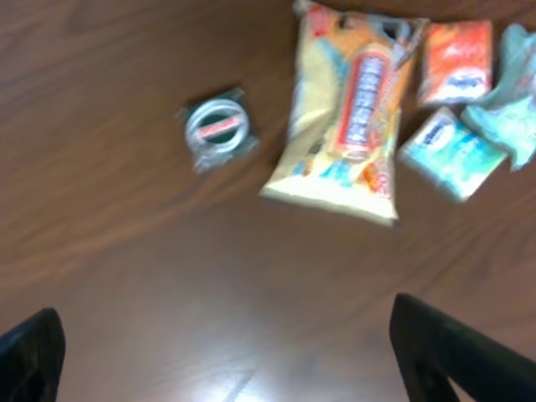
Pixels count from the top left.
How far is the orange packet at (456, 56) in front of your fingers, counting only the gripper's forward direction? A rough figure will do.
12 inches.

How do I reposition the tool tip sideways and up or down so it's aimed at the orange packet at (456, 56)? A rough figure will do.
Right: 9 inches / up: 2 inches.

